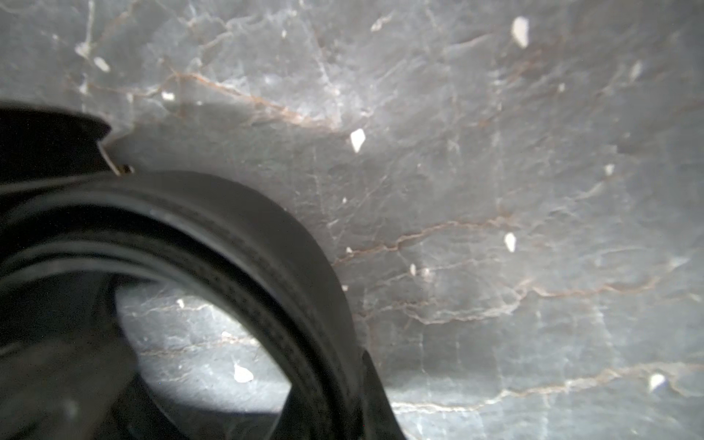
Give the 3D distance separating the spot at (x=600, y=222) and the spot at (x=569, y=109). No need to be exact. ~0.04 metres
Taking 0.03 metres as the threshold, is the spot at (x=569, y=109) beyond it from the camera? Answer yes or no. Yes
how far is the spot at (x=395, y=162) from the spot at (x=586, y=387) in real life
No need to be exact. Best guess: 0.11 metres.
